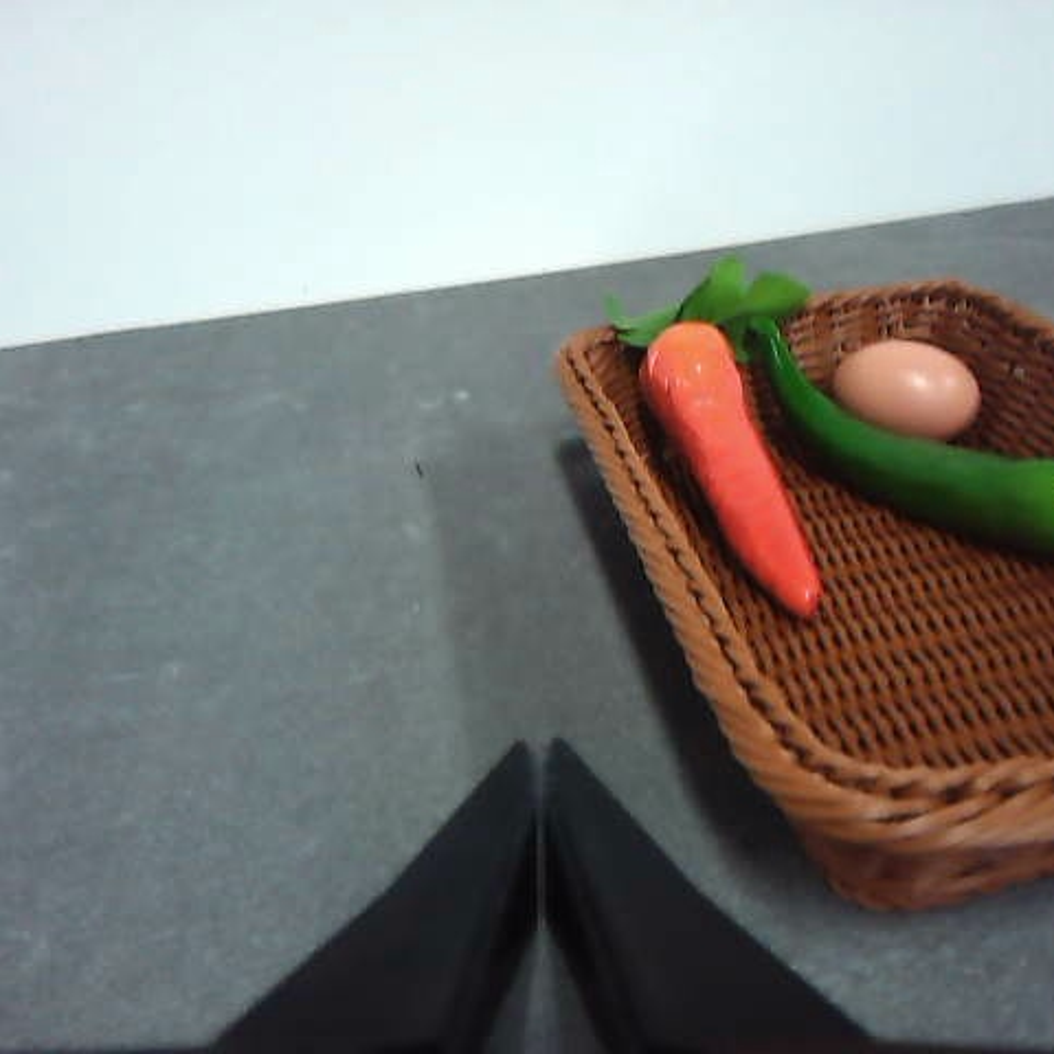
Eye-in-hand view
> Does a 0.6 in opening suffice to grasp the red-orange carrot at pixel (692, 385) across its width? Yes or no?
No
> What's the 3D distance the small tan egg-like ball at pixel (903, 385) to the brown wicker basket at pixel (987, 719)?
I get 6.5 in.
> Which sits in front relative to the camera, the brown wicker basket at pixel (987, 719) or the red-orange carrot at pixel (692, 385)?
The brown wicker basket sits closer.
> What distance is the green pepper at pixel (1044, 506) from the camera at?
The green pepper at pixel (1044, 506) sits about 13.1 in away.
